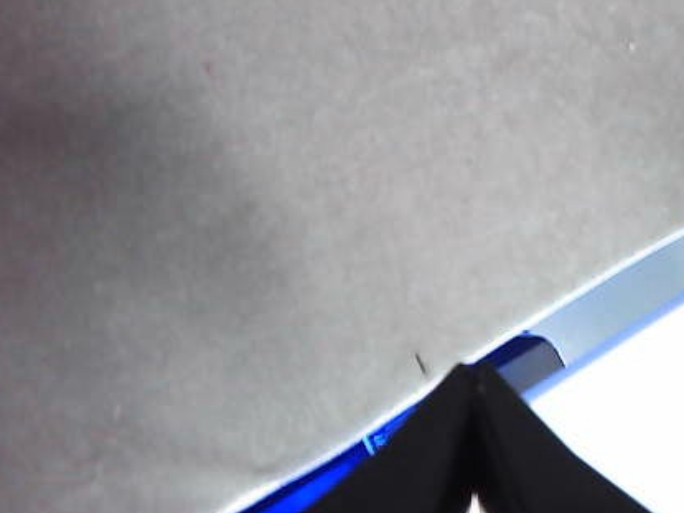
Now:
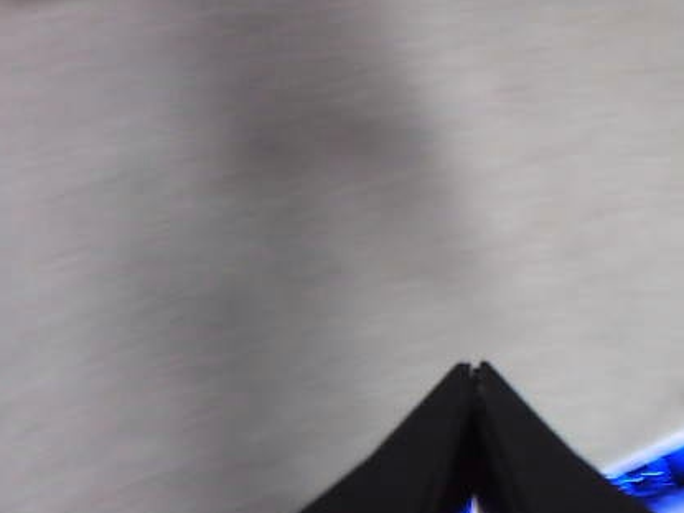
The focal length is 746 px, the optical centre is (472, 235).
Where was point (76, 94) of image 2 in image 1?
out of view
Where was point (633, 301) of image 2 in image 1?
[353, 274]
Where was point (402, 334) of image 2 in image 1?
[99, 342]
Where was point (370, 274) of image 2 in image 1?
[51, 282]
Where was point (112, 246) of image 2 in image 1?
out of view
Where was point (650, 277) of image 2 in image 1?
[367, 250]
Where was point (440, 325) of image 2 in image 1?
[144, 327]
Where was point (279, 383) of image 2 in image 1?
out of view
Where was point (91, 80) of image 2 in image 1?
out of view
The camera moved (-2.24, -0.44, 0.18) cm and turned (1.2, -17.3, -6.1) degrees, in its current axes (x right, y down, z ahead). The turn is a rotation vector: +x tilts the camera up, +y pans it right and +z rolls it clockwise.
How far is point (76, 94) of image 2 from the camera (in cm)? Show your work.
In image 1: out of view, so can't triangulate
Depth ≈ 28.0 cm
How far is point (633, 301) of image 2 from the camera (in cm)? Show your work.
In image 1: (353, 274)
Lens distortion: small
With the camera's turn undone = (353, 274) rotated by (-1.2, 17.3, 6.1) degrees = (575, 289)
Disparity in x = 575 − 633 = -58 px
Pixels from centre = 575 − 472 = 103 px
Depth = (focal length × move right − pixels from centre × move ahead) / disparity = (746 × (-2.24) − 103 × 0.18) / (-58) = (-1671.04 − 18.54) / (-58) = -1689.58 / (-58) = 29.1 cm
